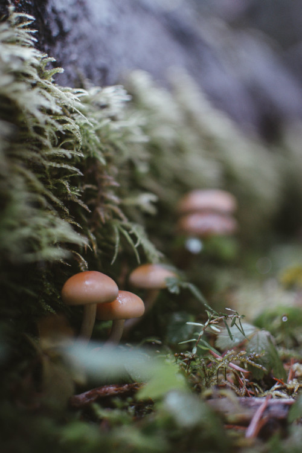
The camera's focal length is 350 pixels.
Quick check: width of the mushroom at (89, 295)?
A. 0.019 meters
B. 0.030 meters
B
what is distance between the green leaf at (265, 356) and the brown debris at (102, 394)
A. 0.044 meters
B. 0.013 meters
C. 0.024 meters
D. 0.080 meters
D
